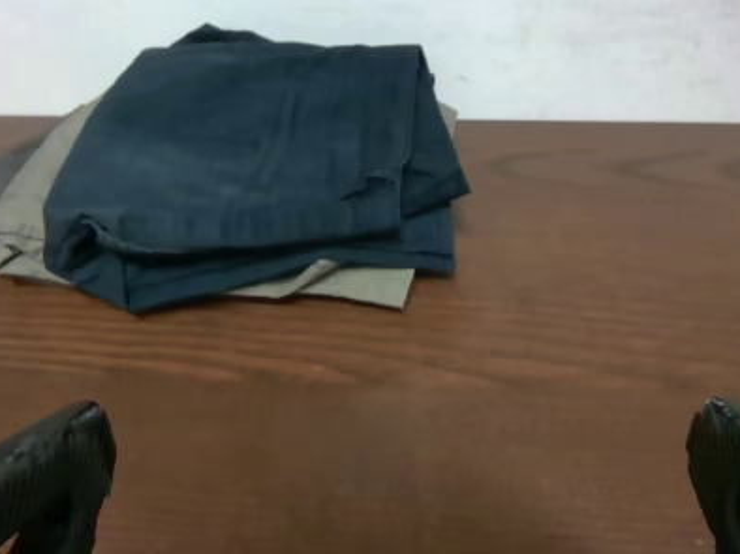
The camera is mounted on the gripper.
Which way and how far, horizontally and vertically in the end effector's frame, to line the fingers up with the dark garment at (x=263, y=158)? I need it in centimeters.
9.1 centimeters to the left and 6.7 centimeters down
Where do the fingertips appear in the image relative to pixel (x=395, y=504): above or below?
above
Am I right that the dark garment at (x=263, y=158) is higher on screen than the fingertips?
yes
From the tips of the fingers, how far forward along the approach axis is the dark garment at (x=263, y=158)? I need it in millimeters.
298 millimeters
